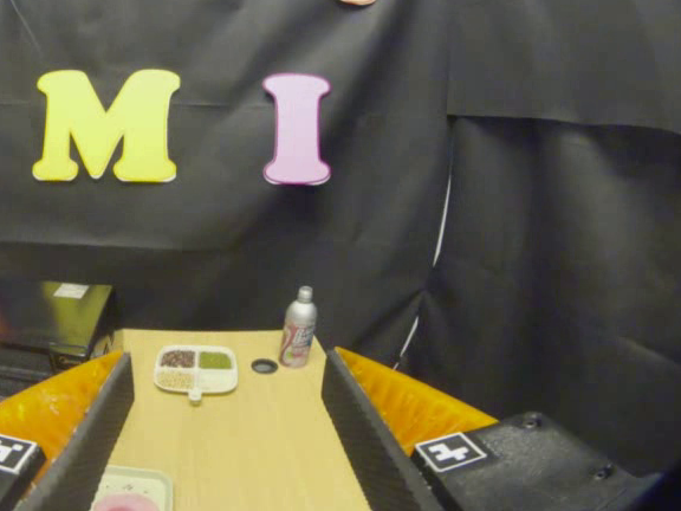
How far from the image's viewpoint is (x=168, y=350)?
2.319 feet

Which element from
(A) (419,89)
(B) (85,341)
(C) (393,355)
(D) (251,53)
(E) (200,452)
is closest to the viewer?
(B) (85,341)

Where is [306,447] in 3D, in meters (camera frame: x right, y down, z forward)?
(-0.027, 0.353, 0.545)

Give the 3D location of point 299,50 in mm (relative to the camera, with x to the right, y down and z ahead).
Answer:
(-70, -588, 841)

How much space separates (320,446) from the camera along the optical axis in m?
0.551

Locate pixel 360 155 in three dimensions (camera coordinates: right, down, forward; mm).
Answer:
(60, -291, 973)

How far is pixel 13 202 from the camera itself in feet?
2.018

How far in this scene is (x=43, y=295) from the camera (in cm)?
47.3

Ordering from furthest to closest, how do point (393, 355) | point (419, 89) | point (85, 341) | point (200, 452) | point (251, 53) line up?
point (393, 355) → point (419, 89) → point (251, 53) → point (200, 452) → point (85, 341)

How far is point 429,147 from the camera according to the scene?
103.5cm

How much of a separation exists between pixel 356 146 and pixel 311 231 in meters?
0.279

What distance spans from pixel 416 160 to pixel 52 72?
981 mm

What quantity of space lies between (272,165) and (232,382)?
1.849 feet

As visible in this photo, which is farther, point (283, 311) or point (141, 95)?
point (283, 311)

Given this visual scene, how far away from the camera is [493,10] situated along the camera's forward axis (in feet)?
2.622

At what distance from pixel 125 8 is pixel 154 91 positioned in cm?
27.8

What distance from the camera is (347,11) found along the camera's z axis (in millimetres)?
863

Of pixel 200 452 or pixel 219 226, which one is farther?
pixel 219 226

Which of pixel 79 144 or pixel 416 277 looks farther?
pixel 416 277

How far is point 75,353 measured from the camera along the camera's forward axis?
37.6cm

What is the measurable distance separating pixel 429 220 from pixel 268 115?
1.853 feet

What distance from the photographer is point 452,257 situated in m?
1.075

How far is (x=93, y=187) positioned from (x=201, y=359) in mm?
504
